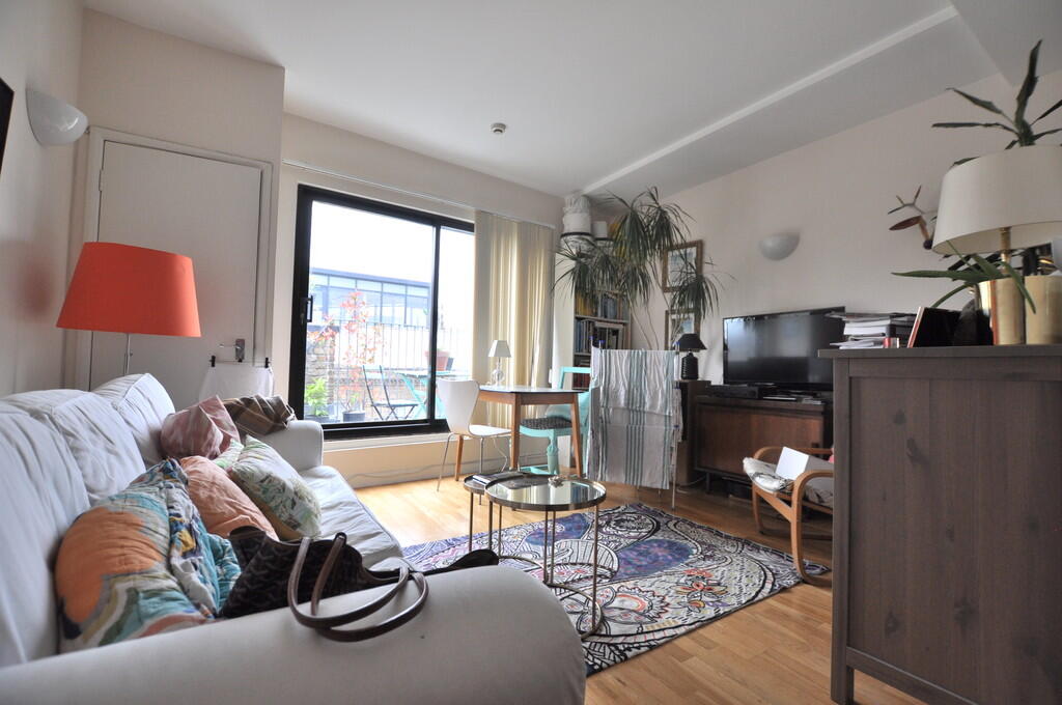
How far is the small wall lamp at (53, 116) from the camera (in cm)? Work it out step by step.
Opposite edges: (26, 116), (86, 116)
Actual size ≈ 22.7 cm
Size in pixels = 86 − 26 = 60 px
Focal length ≈ 440 px
Distance = focal length × actual size ÷ size in pixels = 440 × 22.7 ÷ 60 = 166.5 cm
